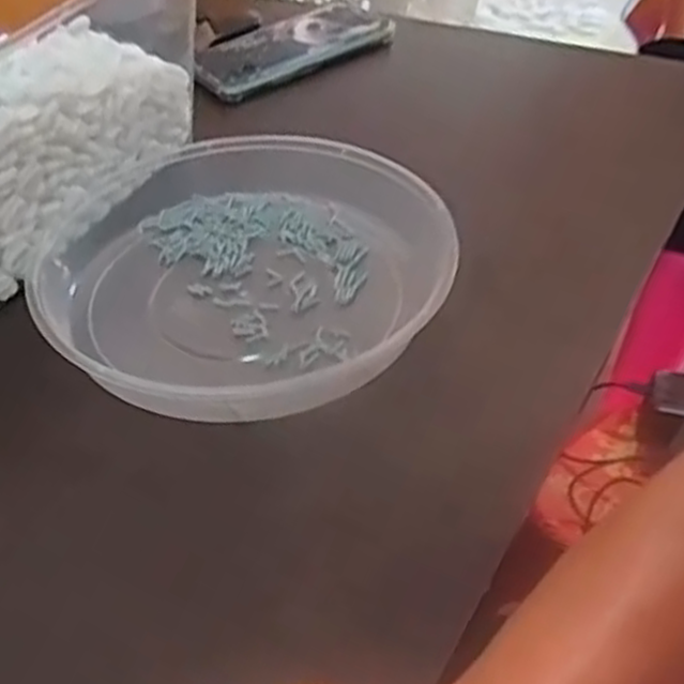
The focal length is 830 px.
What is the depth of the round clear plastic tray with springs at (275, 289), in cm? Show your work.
Edge pixels: (27, 278), (455, 278)
Actual size ≈ 24.6 cm
Size in the image = 455 - 27 = 428 px
Depth = focal length * actual size / size in the image = 830 * 24.6 / 428 = 47.7 cm
